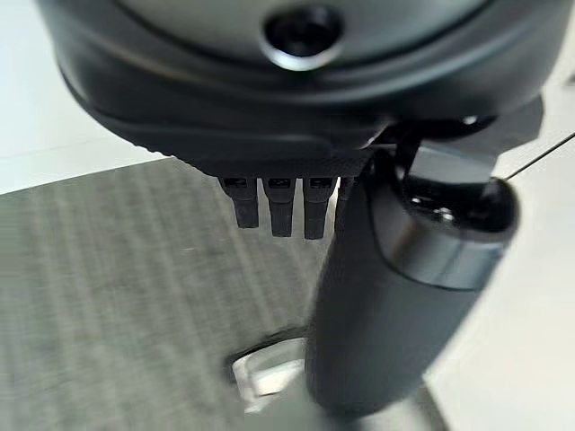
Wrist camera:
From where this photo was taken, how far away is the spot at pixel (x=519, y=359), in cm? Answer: 33.0 cm, roughly.
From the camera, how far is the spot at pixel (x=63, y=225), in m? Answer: Its depth is about 0.519 m.
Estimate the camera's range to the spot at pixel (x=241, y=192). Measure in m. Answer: 0.125 m, roughly.
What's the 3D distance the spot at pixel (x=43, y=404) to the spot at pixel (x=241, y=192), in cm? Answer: Approximately 58.3 cm.
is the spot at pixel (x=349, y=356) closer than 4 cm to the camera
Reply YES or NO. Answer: NO
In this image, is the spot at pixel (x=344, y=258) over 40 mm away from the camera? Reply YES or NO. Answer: YES
